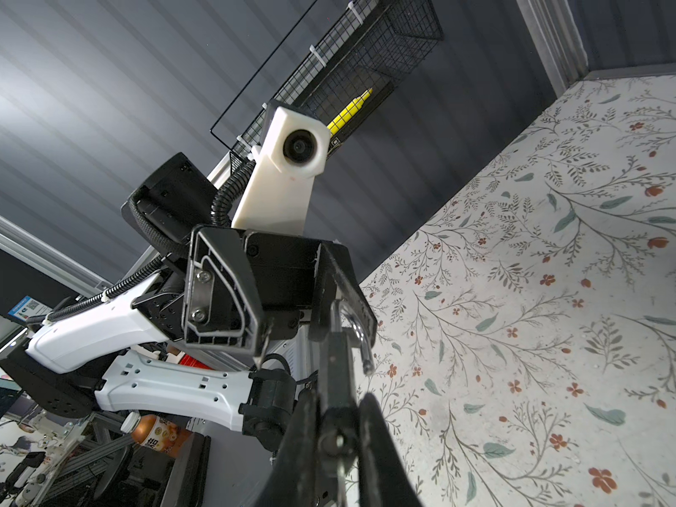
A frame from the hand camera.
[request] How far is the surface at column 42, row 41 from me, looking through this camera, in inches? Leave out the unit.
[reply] 17.9
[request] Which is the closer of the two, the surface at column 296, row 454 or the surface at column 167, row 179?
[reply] surface at column 296, row 454
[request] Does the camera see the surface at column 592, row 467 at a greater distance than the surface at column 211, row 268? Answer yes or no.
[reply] Yes.
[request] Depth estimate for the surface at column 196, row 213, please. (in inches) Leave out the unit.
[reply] 9.0
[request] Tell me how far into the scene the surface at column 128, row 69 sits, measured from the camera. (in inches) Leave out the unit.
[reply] 19.1
